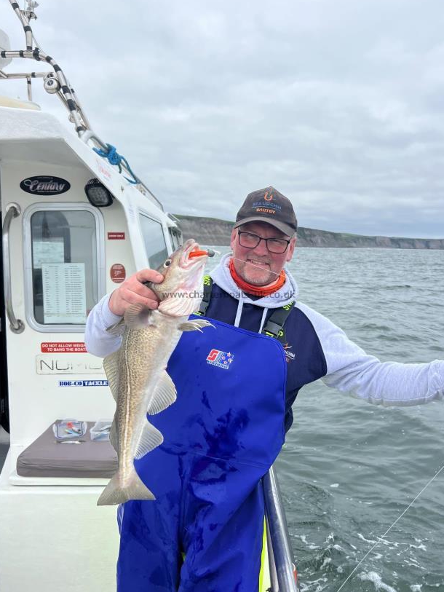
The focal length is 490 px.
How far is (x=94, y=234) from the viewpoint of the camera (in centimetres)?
406

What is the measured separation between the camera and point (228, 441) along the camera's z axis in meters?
2.33

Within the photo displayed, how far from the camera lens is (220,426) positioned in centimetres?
234

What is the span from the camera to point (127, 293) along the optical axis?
2070 millimetres

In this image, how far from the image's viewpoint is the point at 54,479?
138 inches

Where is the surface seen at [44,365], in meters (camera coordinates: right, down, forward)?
(-1.49, 0.59, 4.11)

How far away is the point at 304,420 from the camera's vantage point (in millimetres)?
9736

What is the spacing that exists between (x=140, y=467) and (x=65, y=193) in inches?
96.0

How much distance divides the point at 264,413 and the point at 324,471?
6.05m

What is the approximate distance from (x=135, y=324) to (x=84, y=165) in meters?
2.20

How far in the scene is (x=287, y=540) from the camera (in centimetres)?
247

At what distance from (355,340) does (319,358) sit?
1393cm

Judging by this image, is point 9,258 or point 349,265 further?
point 349,265

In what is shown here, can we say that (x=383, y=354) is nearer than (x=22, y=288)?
No

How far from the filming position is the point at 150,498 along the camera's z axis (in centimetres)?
204

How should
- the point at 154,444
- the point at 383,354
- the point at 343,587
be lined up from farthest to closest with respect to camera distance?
the point at 383,354, the point at 343,587, the point at 154,444

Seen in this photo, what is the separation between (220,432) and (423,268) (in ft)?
193

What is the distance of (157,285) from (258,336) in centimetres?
63

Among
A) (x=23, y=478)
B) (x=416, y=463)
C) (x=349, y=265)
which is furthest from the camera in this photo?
(x=349, y=265)

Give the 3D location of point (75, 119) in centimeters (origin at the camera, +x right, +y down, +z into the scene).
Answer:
(-136, -164, 452)

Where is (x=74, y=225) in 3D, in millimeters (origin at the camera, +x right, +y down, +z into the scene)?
(-1220, -584, 4040)

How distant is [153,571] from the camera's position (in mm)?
2378

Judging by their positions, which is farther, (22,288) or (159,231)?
(159,231)
